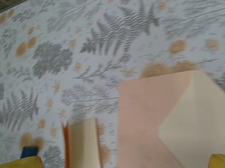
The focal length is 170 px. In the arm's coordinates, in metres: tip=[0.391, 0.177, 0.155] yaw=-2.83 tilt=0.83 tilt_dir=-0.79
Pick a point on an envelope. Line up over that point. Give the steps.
Envelope: pixel (148, 139)
Spot straight below the gripper: (173, 153)
Error right in the image ≈ -0.032 m
Error up in the image ≈ 0.020 m
Image right, in the arm's axes = (cos(yaw), sin(yaw)) = (cos(-2.83), sin(-2.83)) = (-0.952, -0.307)
Image up, in the arm's axes = (-sin(yaw), cos(yaw)) = (0.307, -0.952)
Move = error right × image right + error up × image up = -0.032 × (-0.952, -0.307) + 0.020 × (0.307, -0.952) = (0.037, -0.009) m
New position = tip + move = (0.391, 0.177) + (0.037, -0.009) = (0.428, 0.168) m
Length of the move = √(0.037² + (-0.009)²) = 0.038 m
Lined up to begin with (within 0.02 m)? 0.038 ≥ 0.02, so no
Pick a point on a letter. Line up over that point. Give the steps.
Letter: pixel (82, 157)
Spot straight below the gripper: (173, 153)
Error right in the image ≈ -0.147 m
Error up in the image ≈ -0.005 m
Image right, in the arm's axes = (cos(yaw), sin(yaw)) = (cos(-2.83), sin(-2.83)) = (-0.952, -0.307)
Image up, in the arm's axes = (-sin(yaw), cos(yaw)) = (0.307, -0.952)
Move = error right × image right + error up × image up = -0.147 × (-0.952, -0.307) + (-0.005) × (0.307, -0.952) = (0.138, 0.050) m
New position = tip + move = (0.391, 0.177) + (0.138, 0.050) = (0.529, 0.227) m
Length of the move = √(0.138² + 0.050²) = 0.147 m
Lined up to begin with (within 0.02 m)? 0.147 ≥ 0.02, so no
